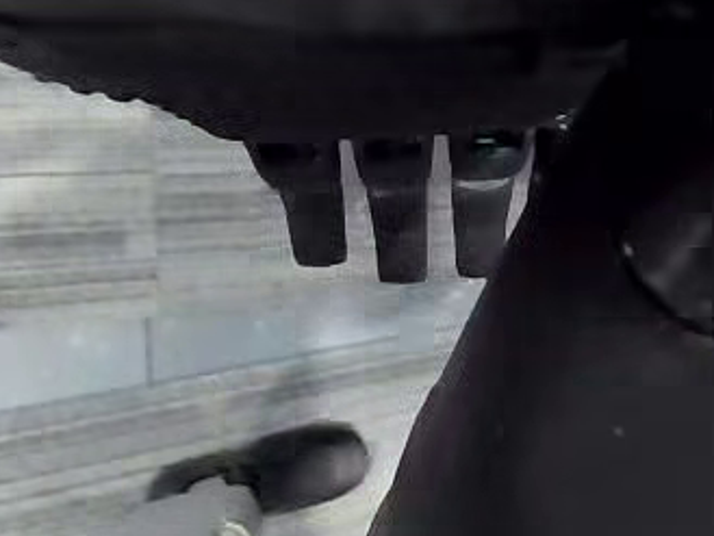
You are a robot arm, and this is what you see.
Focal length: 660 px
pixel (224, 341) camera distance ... 63 centimetres.
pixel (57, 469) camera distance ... 62 centimetres.
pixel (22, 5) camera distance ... 7 centimetres.
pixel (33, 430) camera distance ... 62 centimetres.
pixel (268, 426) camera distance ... 63 centimetres.
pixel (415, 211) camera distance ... 17 centimetres.
